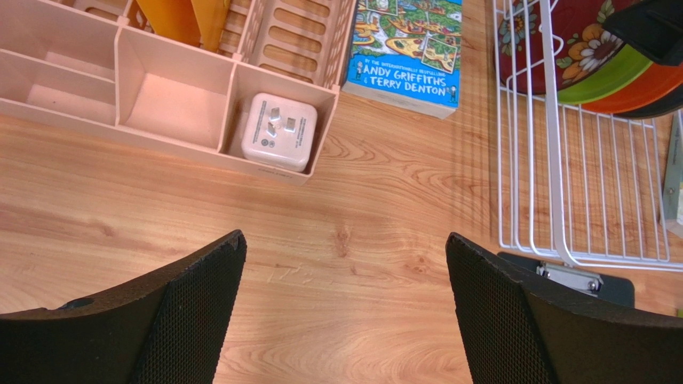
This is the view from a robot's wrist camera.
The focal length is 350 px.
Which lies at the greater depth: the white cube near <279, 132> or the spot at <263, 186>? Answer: The spot at <263, 186>
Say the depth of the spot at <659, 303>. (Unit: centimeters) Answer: About 47.0 centimeters
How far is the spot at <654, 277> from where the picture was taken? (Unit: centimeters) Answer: About 47.7 centimeters
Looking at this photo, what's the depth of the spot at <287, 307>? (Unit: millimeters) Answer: About 329 millimeters
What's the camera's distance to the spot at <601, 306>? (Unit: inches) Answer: About 2.9 inches
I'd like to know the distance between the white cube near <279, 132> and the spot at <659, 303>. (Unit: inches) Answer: About 21.8 inches
